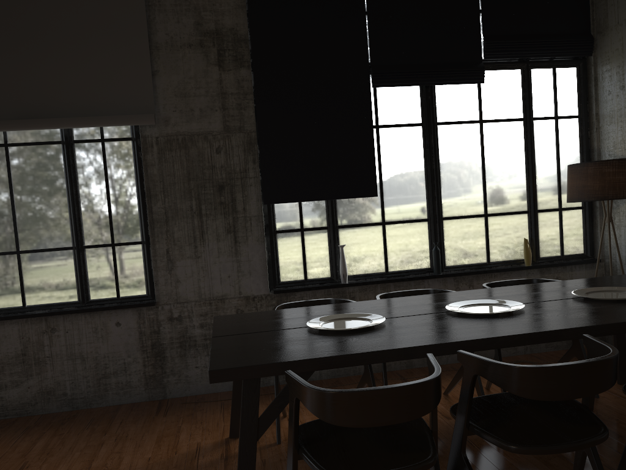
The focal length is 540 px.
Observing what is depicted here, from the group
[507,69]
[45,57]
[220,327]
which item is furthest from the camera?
[507,69]

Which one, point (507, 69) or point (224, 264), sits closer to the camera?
point (224, 264)

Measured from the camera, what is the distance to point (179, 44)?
533 cm

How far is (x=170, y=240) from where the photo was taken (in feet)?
17.8

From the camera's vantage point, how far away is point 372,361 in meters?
2.88

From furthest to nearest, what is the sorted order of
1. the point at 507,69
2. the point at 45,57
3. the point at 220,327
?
the point at 507,69 > the point at 45,57 > the point at 220,327

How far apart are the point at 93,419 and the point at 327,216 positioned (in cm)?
302

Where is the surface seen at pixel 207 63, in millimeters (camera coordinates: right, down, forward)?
(-1048, -1872, 5385)

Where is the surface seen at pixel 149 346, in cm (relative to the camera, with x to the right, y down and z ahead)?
(-164, 94, 544)

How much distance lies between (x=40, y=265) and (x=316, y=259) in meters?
2.76

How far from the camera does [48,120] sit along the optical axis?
16.5 feet

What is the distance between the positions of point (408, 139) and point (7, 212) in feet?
13.5

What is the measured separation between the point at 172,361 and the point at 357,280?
209 centimetres

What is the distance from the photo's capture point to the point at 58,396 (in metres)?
5.33

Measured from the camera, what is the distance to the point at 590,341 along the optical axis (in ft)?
9.42

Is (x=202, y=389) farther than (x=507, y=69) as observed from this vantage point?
No

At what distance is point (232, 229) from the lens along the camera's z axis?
5.51 m

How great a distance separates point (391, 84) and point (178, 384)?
381 centimetres

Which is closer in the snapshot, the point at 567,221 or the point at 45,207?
the point at 45,207

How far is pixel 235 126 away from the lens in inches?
215

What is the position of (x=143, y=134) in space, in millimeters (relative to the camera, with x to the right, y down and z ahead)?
(-1661, -1154, 5324)

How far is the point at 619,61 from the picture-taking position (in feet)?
18.8

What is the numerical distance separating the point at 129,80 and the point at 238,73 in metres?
1.05
